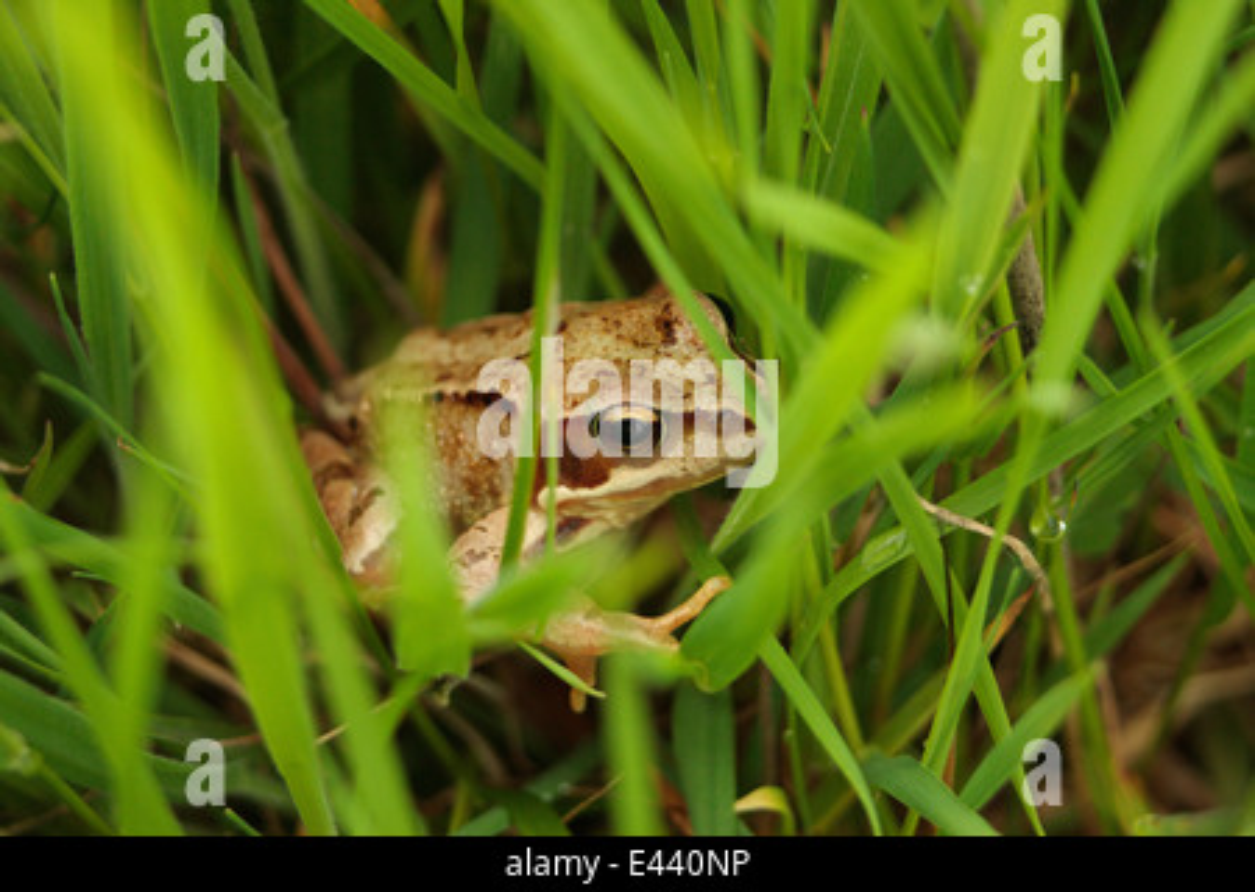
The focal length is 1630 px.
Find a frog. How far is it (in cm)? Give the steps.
Pixel: (492, 478)
Edges: (319, 483), (748, 427)
Size in pixels = sqrt((748 - 319)^2 + (483 - 427)^2) = 433 px
True size ≈ 4.8 cm
Depth = focal length * true size / size in pixels = 1630 * 4.8 / 433 = 18.1 cm
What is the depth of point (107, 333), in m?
0.16
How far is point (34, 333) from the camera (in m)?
0.19
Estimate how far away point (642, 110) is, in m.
0.12
